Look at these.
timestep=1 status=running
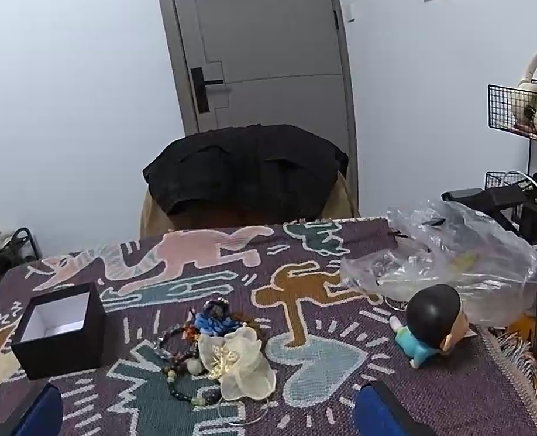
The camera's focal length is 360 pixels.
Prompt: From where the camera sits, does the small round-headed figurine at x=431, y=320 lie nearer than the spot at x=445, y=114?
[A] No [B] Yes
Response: B

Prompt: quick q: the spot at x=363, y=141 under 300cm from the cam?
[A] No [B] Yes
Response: B

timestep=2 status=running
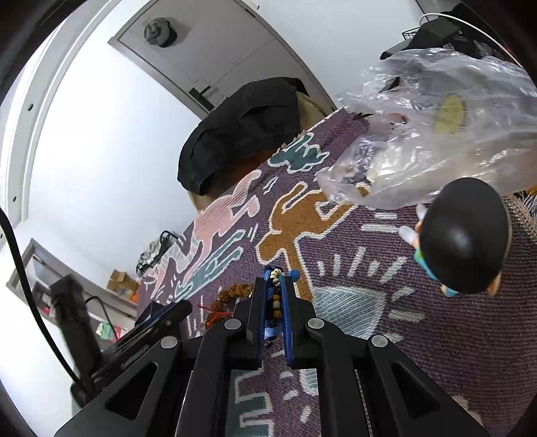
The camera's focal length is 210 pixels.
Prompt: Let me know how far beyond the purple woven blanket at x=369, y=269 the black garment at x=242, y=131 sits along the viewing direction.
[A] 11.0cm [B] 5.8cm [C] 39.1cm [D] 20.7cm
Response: C

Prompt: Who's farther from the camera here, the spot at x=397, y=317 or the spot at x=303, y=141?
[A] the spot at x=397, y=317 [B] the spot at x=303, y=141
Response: B

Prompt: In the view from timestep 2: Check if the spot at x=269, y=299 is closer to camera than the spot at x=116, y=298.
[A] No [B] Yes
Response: B

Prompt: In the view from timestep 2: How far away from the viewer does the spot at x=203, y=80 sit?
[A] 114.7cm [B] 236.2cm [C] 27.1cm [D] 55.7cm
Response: A

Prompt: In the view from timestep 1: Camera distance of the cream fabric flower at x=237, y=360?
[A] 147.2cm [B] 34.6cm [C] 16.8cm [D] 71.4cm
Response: B

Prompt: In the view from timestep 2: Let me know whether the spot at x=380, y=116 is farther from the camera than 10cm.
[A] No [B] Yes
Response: B

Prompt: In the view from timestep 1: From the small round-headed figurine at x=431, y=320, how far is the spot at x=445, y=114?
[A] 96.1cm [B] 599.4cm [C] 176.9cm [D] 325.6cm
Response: A

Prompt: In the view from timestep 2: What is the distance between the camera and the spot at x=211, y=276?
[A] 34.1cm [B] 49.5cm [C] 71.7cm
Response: A

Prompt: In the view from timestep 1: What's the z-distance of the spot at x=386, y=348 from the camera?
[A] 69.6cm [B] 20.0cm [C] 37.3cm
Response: C

